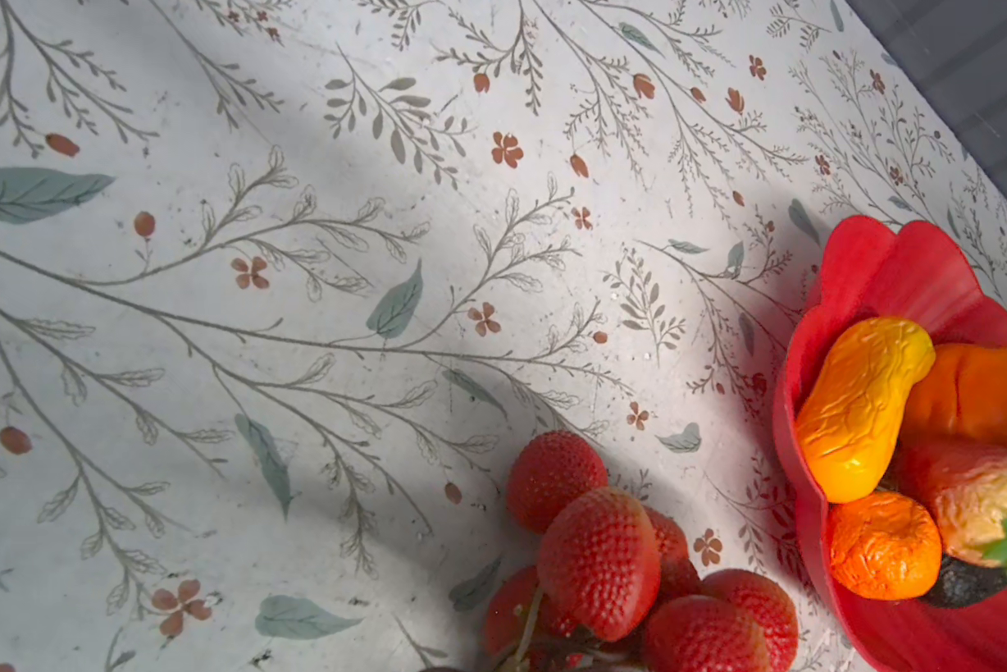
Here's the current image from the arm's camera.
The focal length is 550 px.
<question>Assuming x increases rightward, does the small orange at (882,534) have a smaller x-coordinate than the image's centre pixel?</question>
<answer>no</answer>
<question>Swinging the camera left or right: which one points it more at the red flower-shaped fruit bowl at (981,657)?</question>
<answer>right</answer>
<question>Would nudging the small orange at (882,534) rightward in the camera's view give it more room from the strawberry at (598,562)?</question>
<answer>yes</answer>
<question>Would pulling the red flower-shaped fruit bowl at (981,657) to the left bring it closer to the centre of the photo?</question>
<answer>yes</answer>
